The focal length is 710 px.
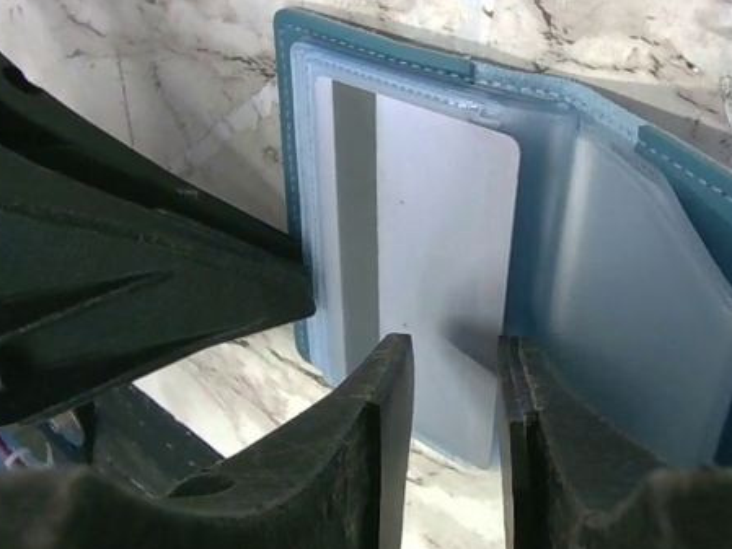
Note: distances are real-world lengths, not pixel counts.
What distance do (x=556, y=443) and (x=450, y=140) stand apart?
0.234 feet

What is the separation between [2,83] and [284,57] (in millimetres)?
61

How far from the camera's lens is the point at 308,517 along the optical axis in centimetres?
5.8

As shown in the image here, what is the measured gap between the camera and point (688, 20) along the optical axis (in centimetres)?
10.9

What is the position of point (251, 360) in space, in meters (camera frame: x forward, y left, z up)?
(0.251, 0.037, -0.029)

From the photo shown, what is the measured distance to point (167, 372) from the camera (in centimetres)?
29.8

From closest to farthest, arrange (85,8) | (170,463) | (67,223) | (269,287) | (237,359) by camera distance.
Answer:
(67,223) < (269,287) < (85,8) < (237,359) < (170,463)

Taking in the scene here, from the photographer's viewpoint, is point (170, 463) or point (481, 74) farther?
point (170, 463)

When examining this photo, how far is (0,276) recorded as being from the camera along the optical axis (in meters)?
0.166

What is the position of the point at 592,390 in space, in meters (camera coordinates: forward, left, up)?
(0.136, -0.045, -0.023)

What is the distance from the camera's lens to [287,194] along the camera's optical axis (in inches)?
7.37

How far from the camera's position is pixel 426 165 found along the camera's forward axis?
145mm

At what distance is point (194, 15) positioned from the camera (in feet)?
0.639

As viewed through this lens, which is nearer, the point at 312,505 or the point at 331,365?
the point at 312,505

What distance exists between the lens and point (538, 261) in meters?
0.137

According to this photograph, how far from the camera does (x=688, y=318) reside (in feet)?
0.373

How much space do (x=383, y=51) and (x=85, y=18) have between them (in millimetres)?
124

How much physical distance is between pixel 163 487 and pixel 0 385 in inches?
7.60

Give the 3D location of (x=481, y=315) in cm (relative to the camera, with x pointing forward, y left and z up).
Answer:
(15.1, -2.5, -0.9)

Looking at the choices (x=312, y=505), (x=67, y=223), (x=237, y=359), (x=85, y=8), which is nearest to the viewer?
(x=312, y=505)

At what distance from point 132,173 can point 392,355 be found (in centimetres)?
8.4

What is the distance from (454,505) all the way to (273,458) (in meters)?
0.138

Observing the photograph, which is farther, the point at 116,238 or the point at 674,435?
the point at 116,238
